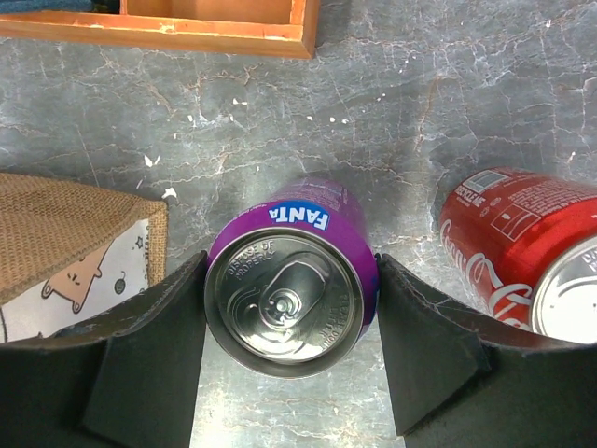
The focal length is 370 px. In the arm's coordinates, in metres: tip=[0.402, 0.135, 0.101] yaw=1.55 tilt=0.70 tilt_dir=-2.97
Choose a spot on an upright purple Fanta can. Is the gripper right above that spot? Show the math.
Upright purple Fanta can: at (284, 308)
Where the gripper would land: (293, 266)
Offset right in the picture ≈ 0.003 m
Offset up in the picture ≈ -0.004 m
Picture right, in the arm's axes = (cos(yaw), sin(yaw)) = (cos(1.55), sin(1.55)) = (0.021, 1.000)
Picture up, in the arm's axes = (-sin(yaw), cos(yaw)) = (-1.000, 0.021)
Move = offset right · picture right + offset up · picture up = 0.003 · (0.021, 1.000) + (-0.004) · (-1.000, 0.021) = (0.004, 0.003) m
New position = tip + move = (0.402, 0.135) + (0.004, 0.003) = (0.406, 0.138) m
Distance to move = √(0.004² + 0.003²) = 0.005 m
Lined up (within 0.02 m)? 0.005 < 0.02, so yes
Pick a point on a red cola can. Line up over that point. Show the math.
Red cola can: at (522, 243)
Where the gripper would land: (293, 266)
Offset right in the picture ≈ 0.081 m
Offset up in the picture ≈ 0.017 m
Picture right, in the arm's axes = (cos(yaw), sin(yaw)) = (cos(1.55), sin(1.55)) = (0.021, 1.000)
Picture up, in the arm's axes = (-sin(yaw), cos(yaw)) = (-1.000, 0.021)
Move = offset right · picture right + offset up · picture up = 0.081 · (0.021, 1.000) + 0.017 · (-1.000, 0.021) = (-0.015, 0.081) m
New position = tip + move = (0.402, 0.135) + (-0.015, 0.081) = (0.387, 0.216) m
Distance to move = √((-0.015)² + 0.081²) = 0.082 m
Lined up before the move (within 0.02 m)? 0.082 ≥ 0.02, so no
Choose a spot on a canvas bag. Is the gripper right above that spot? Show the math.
Canvas bag: at (65, 224)
Where the gripper would land: (293, 266)
Offset right in the picture ≈ -0.135 m
Offset up in the picture ≈ 0.006 m
Picture right, in the arm's axes = (cos(yaw), sin(yaw)) = (cos(1.55), sin(1.55)) = (0.021, 1.000)
Picture up, in the arm's axes = (-sin(yaw), cos(yaw)) = (-1.000, 0.021)
Move = offset right · picture right + offset up · picture up = -0.135 · (0.021, 1.000) + 0.006 · (-1.000, 0.021) = (-0.009, -0.135) m
New position = tip + move = (0.402, 0.135) + (-0.009, -0.135) = (0.393, 0.000) m
Distance to move = √((-0.009)² + (-0.135)²) = 0.135 m
Lined up (within 0.02 m)? 0.135 ≥ 0.02, so no
